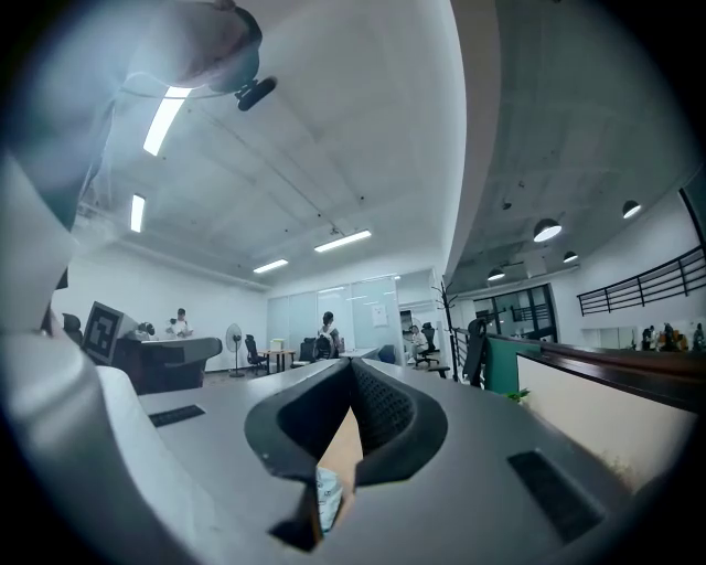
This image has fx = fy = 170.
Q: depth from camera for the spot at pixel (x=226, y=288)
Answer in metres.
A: Approximately 4.813 metres.
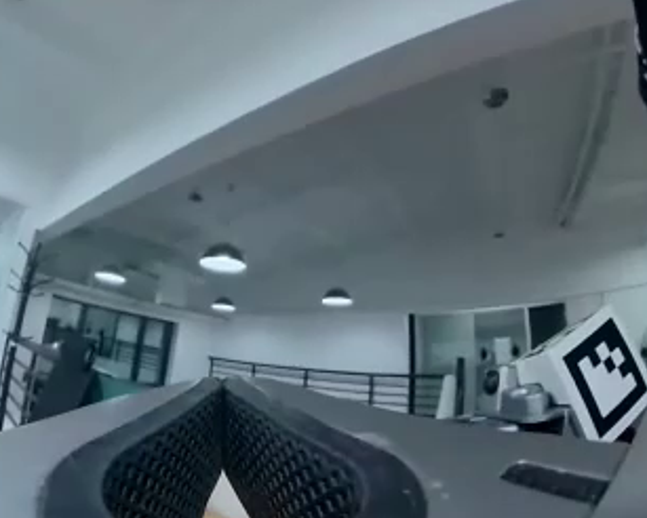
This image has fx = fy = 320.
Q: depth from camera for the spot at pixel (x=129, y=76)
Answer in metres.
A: Approximately 2.425 metres.
